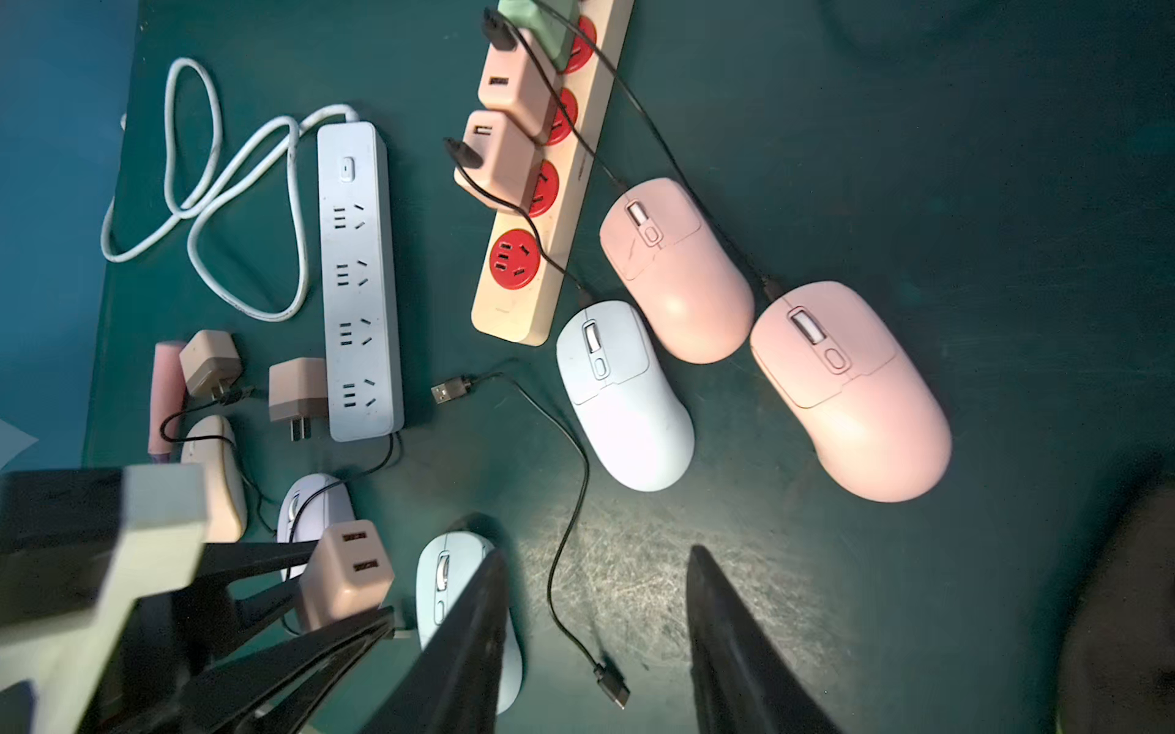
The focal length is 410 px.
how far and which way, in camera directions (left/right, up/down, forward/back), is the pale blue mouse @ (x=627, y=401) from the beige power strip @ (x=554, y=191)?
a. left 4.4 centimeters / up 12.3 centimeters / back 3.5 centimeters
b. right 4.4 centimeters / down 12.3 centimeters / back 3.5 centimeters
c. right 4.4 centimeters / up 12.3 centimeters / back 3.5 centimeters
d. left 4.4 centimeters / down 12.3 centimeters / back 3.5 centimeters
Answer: b.
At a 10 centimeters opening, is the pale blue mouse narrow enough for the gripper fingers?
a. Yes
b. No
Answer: a.
